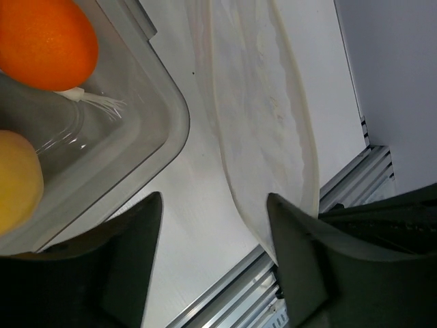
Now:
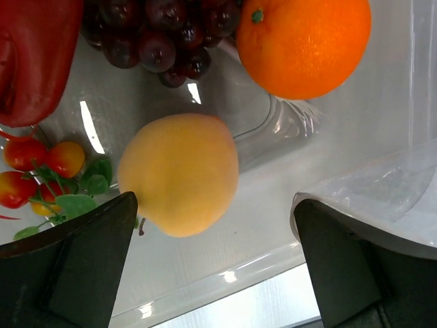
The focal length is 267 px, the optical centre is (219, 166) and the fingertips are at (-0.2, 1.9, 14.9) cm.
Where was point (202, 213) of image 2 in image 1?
out of view
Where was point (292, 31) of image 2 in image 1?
[10, 32]
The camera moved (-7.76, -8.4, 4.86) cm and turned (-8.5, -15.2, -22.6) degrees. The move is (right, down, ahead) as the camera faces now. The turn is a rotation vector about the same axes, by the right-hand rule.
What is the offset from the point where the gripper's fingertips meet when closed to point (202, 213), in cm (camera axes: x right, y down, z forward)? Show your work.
Match in image 1: out of view, so can't triangulate
Estimated depth ≈ 16.0 cm
Right of the camera = (x − centre x) × depth / focal length = (202 − 219) × 16.0 / 267 = -1.0 cm
Down from the camera = (y − centre y) × depth / focal length = (213 − 166) × 16.0 / 267 = 2.8 cm
Offset = (right, down, depth) − fingertips = (-1.0, 2.8, 16.0) − (-0.2, 1.9, 14.9) = (-0.8, 0.9, 1.1) cm
Between the fingers? maybe
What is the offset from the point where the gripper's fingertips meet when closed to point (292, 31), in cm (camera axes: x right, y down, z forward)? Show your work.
Match in image 1: (10, 32)
Lens distortion: small
Without the rotation = (10, 32) rotated by (8.5, 15.2, 22.6) degrees = (159, -56)
Disparity in x = 159 − 292 = -133 px
Pixels from centre = 159 − 219 = -60 px
Depth = (focal length × move right − pixels from centre × move ahead) / disparity = (267 × (-7.76) − (-60) × 4.86) / (-133) = (-2071.92 − (-291.6)) / (-133) = -1780.32 / (-133) = 13.4 cm
Right of the camera = (x − centre x) × depth / focal length = (292 − 219) × 13.4 / 267 = 3.7 cm
Down from the camera = (y − centre y) × depth / focal length = (31 − 166) × 13.4 / 267 = -6.8 cm
Offset = (right, down, depth) − fingertips = (3.7, -6.8, 13.4) − (-0.2, 1.9, 14.9) = (3.9, -8.7, -1.5) cm
Between the fingers? no
